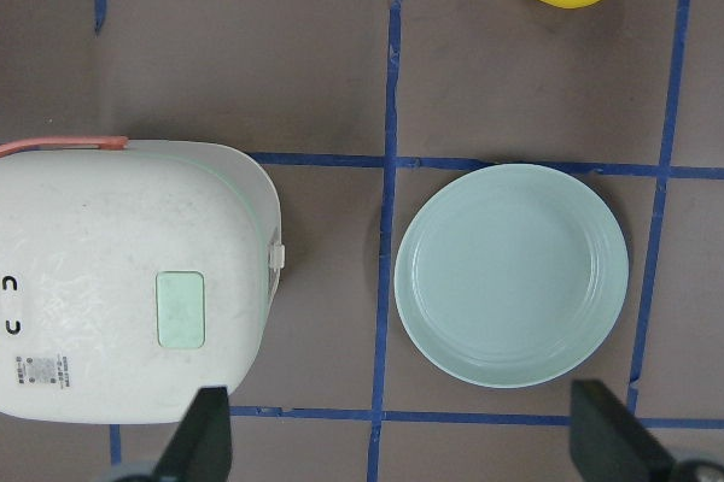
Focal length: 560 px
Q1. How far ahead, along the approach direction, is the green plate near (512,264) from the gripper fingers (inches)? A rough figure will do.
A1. 13 in

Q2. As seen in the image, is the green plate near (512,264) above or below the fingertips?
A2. Above

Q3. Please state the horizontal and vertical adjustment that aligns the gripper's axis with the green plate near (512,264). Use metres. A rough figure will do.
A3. Right 0.13 m; down 0.04 m

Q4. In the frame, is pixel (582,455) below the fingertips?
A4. Yes

